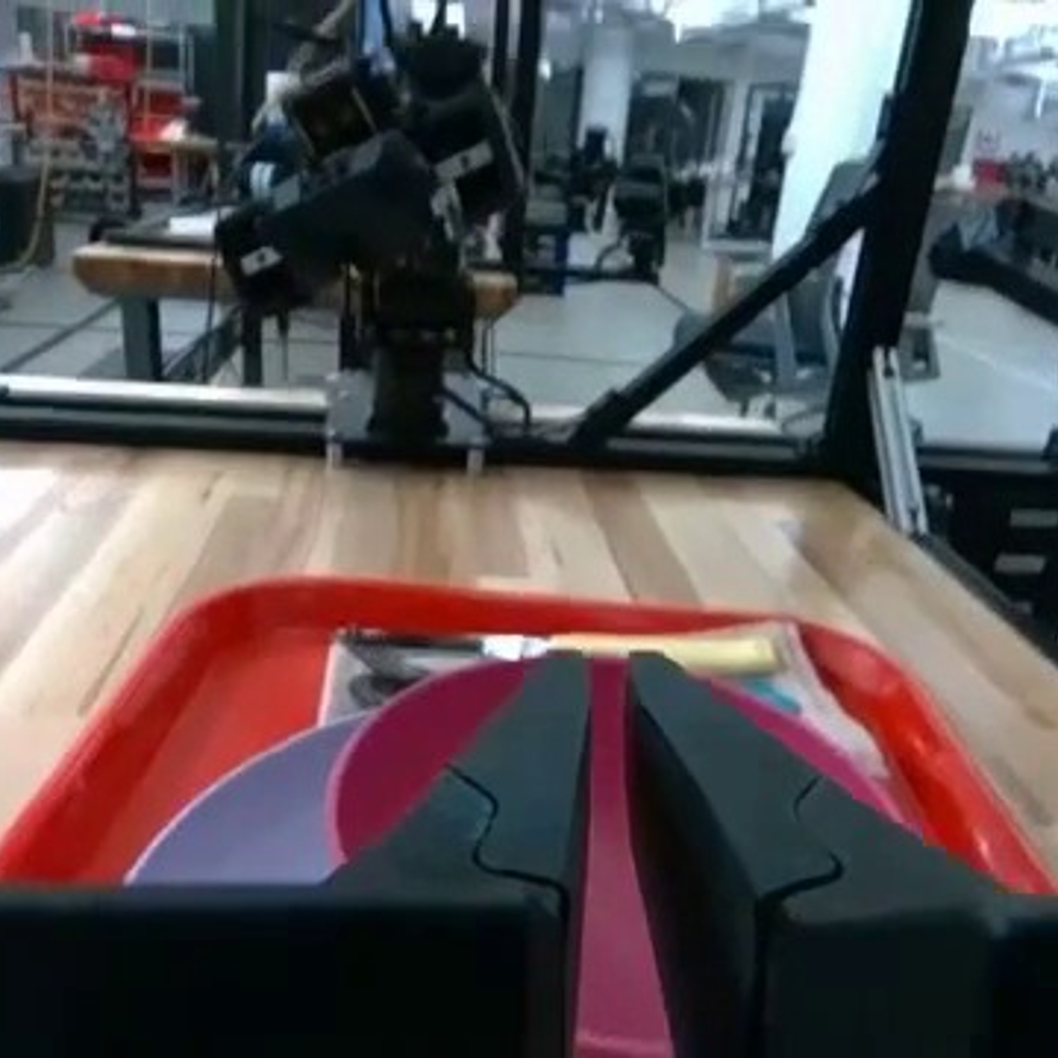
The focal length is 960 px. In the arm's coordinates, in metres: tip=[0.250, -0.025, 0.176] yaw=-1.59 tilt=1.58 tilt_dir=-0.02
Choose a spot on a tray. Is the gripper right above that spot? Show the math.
Tray: pixel (142, 692)
Going straight down, the gripper lands: below the image
Gap right in the image ≈ -0.162 m
Gap up in the image ≈ 0.252 m
Image right, in the arm's axes = (cos(yaw), sin(yaw)) = (cos(-1.59), sin(-1.59)) = (-0.019, -1.000)
Image up, in the arm's axes = (-sin(yaw), cos(yaw)) = (1.000, -0.019)
Move = gap right × image right + gap up × image up = -0.162 × (-0.019, -1.000) + 0.252 × (1.000, -0.019) = (0.255, 0.157) m
Goal = tip + move = (0.250, -0.025) + (0.255, 0.157) = (0.505, 0.132) m
Length of the move = √(0.255² + 0.157²) = 0.299 m
Lined up (within 0.02 m)? 0.299 ≥ 0.02, so no
